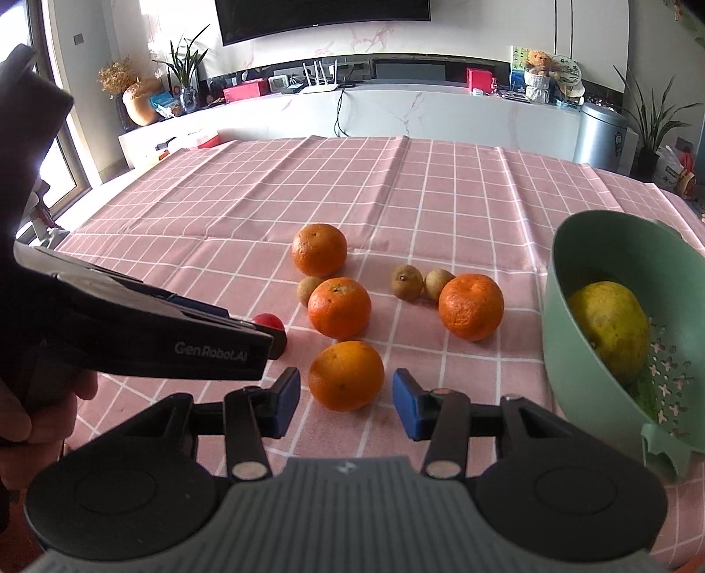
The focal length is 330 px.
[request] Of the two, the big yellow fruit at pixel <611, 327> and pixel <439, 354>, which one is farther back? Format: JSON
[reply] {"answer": "pixel <439, 354>"}
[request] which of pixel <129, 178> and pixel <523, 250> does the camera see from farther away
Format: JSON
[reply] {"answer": "pixel <129, 178>"}
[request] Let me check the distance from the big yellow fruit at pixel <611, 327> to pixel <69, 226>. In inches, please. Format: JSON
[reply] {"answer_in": 93.8}
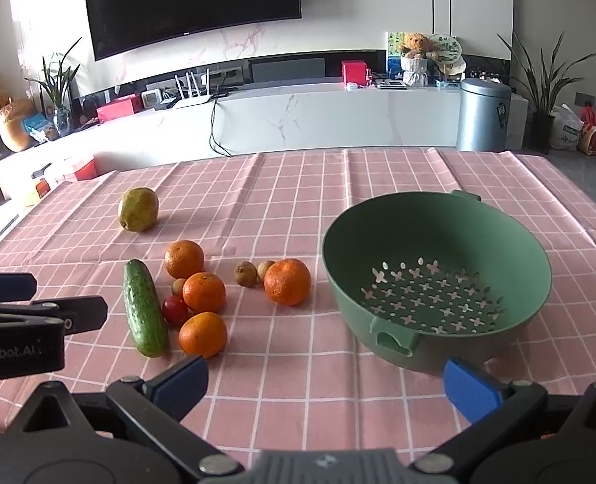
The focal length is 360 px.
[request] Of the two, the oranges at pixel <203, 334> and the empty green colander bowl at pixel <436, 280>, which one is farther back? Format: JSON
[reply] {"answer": "empty green colander bowl"}
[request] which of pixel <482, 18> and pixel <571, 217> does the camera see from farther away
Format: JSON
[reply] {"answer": "pixel <482, 18>"}
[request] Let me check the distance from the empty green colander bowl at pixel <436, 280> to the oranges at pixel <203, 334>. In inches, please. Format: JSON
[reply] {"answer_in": 9.3}
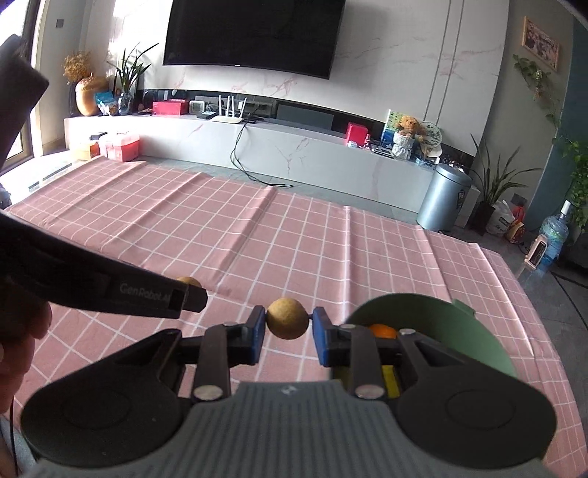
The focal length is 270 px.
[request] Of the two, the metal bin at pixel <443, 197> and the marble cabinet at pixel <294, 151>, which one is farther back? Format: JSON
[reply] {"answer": "marble cabinet"}
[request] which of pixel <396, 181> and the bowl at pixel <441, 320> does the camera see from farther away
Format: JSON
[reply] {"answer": "pixel <396, 181>"}
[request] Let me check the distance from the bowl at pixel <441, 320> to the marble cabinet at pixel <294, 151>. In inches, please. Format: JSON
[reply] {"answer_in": 60.1}
